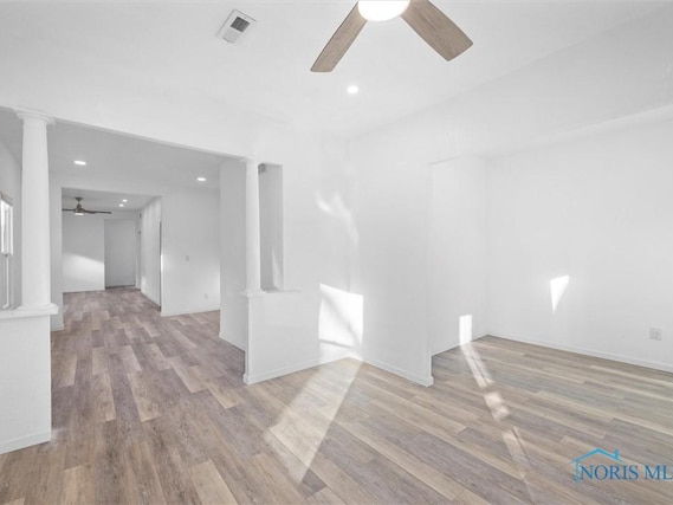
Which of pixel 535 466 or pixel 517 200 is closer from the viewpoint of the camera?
pixel 535 466

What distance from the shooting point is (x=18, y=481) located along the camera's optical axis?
182cm

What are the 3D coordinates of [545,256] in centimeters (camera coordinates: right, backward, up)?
(286, -458, -5)

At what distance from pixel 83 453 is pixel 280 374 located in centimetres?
178

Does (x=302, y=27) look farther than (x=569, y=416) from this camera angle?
No

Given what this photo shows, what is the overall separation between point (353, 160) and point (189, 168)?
2.82 m

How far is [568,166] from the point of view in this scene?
14.3 feet

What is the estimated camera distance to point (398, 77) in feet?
9.05

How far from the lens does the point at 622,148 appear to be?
13.0 feet

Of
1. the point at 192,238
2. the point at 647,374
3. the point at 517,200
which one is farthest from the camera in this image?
the point at 192,238

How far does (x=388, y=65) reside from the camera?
259 centimetres

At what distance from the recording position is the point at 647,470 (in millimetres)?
2109

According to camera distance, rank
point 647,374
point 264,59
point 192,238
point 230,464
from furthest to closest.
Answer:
point 192,238, point 647,374, point 264,59, point 230,464

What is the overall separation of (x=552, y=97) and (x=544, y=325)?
3269 millimetres

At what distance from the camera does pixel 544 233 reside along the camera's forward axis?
4595mm

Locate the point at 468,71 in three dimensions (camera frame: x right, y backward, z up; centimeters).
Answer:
(107, -268, 147)

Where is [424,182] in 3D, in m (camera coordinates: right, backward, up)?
(0.88, -3.34, 0.71)

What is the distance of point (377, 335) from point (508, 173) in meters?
3.19

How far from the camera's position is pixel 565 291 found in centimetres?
441

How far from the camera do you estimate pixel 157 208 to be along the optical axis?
7.32m

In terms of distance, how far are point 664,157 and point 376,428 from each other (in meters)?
4.25

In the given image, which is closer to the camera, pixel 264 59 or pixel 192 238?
pixel 264 59

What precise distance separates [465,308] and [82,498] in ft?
14.7
